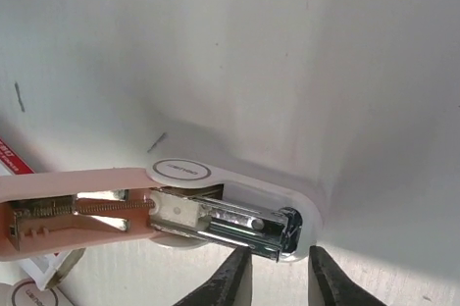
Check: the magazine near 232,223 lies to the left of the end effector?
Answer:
yes
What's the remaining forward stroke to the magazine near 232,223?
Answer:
0.8 cm
